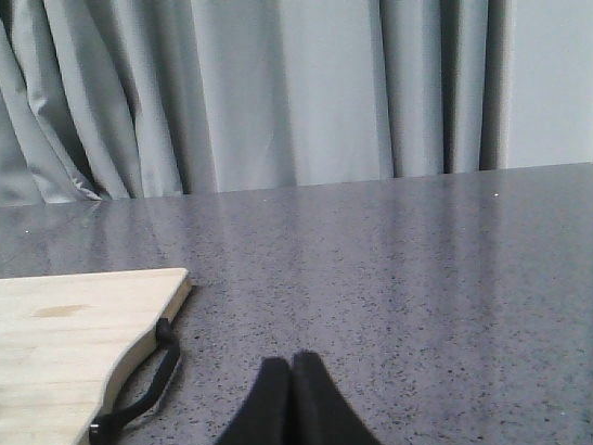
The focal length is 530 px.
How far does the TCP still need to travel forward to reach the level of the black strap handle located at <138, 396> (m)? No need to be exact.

Approximately 0.15 metres.

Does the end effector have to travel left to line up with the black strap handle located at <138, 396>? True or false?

true

